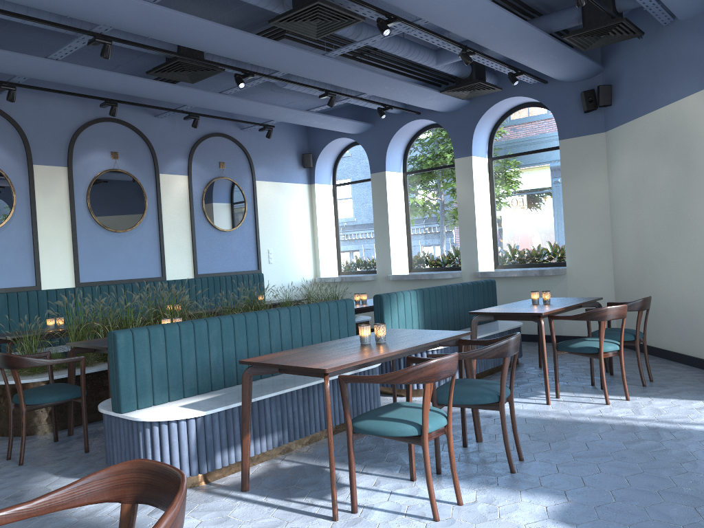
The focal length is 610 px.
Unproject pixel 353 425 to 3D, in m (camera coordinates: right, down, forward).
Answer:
(0.01, 0.83, 3.12)

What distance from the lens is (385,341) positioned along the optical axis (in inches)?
153

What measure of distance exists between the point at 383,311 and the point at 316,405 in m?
1.51

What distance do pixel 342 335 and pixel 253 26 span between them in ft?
12.1

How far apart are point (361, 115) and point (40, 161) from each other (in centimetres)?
496

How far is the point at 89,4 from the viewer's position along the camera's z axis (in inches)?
186

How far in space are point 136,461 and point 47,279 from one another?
664 centimetres

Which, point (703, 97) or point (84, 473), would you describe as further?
point (703, 97)

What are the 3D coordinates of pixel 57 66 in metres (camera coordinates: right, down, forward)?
(-2.99, -2.01, 6.20)

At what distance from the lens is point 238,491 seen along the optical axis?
11.5 ft

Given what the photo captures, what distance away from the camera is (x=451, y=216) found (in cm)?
973

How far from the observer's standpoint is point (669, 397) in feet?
16.4

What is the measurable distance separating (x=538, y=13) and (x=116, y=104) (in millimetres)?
5128

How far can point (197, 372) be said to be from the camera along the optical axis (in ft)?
13.4

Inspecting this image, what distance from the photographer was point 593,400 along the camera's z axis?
16.6 feet

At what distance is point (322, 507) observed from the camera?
322 centimetres

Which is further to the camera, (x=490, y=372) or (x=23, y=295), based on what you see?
(x=23, y=295)

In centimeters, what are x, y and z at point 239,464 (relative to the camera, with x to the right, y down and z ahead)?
(-71, 127, 386)

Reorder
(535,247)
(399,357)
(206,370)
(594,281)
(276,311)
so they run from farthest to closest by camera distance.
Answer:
(535,247)
(594,281)
(276,311)
(206,370)
(399,357)

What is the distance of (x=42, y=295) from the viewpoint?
7.37 meters

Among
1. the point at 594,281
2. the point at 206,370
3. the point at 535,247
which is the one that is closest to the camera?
the point at 206,370

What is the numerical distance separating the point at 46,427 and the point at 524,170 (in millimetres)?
6895

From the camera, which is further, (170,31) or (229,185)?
(229,185)
